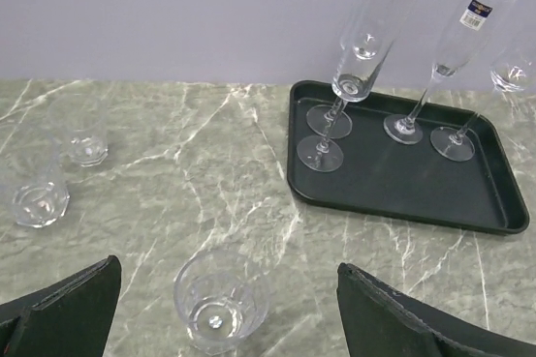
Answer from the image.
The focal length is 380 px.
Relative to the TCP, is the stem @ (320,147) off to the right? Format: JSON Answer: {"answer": true}
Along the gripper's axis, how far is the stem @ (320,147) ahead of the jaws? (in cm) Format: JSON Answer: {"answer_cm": 36.4}
